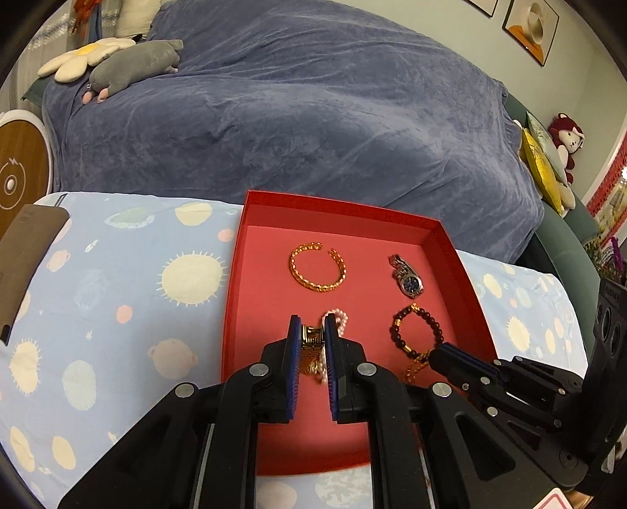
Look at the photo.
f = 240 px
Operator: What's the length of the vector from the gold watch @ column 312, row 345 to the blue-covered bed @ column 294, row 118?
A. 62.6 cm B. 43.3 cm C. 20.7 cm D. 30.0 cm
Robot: A
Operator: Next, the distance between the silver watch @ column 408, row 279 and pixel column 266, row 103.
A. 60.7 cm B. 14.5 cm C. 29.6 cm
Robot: A
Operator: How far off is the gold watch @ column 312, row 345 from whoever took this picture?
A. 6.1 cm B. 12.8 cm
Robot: B
